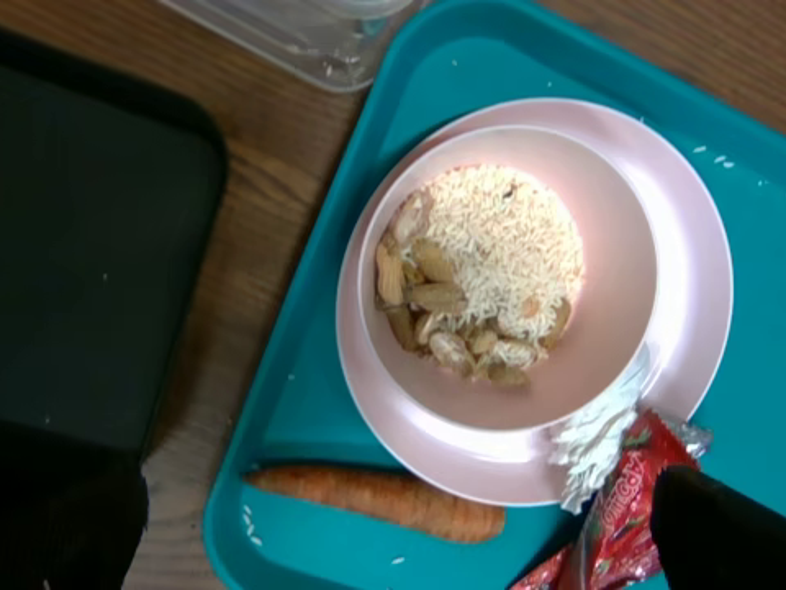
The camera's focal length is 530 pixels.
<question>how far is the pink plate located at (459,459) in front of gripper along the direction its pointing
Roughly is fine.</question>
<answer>13 cm</answer>
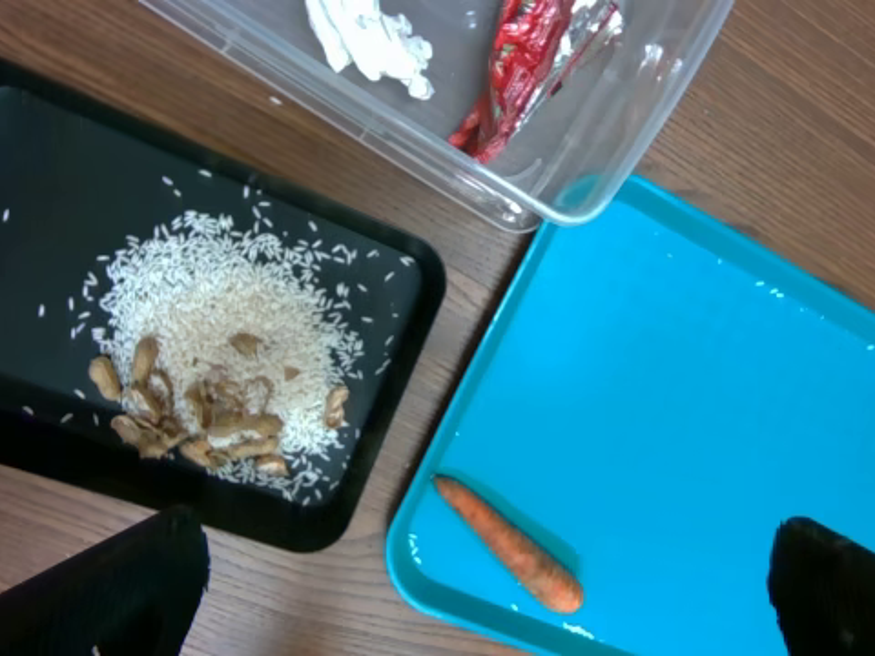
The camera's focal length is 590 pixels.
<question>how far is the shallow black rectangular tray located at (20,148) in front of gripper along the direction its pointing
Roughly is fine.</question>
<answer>25 cm</answer>
